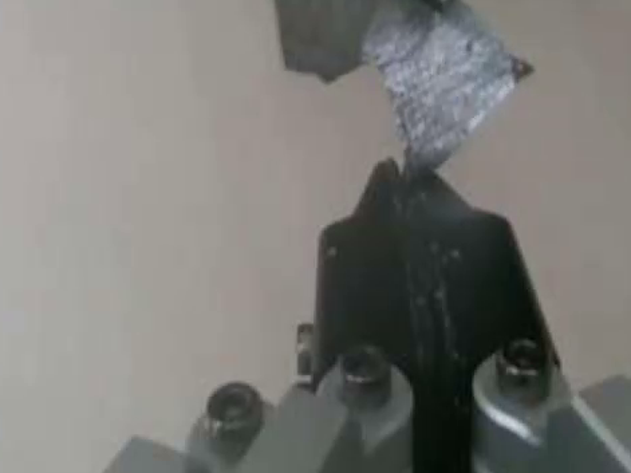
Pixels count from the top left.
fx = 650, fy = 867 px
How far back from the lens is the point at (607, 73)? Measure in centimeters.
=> ~35.3 centimeters
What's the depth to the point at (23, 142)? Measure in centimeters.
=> ~45.7 centimeters
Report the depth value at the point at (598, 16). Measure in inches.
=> ~13.2 inches
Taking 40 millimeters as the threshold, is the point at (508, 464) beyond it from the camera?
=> yes
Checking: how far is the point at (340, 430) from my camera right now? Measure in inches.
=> ~3.3 inches
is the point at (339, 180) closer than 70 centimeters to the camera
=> yes
